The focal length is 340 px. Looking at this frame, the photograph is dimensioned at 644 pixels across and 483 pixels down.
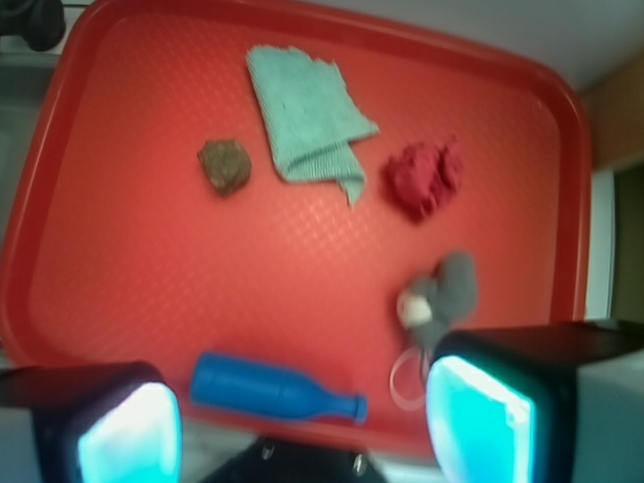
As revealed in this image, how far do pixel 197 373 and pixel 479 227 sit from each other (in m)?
0.210

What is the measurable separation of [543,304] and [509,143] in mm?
121

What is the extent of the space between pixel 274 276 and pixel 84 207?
0.449ft

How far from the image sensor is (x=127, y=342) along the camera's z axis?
0.210 meters

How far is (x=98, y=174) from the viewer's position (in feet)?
0.718

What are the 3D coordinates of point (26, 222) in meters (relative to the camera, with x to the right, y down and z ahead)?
(-0.194, -0.013, 0.202)

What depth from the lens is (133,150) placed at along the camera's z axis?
22.3 cm

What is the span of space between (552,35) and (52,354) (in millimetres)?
407

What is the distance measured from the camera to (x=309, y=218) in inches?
9.04

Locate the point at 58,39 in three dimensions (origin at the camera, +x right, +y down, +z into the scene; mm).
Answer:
(-200, -155, 229)

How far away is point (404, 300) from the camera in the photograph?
208mm

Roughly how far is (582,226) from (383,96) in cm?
17.2

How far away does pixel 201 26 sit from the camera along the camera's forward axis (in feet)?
0.775

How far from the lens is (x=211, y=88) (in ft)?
0.762

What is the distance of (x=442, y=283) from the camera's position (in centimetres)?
19.7

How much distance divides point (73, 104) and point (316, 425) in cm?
27.1

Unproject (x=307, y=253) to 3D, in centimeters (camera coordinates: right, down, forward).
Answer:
(-1.0, 0.8, 22.7)

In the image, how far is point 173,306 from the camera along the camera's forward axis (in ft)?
0.705
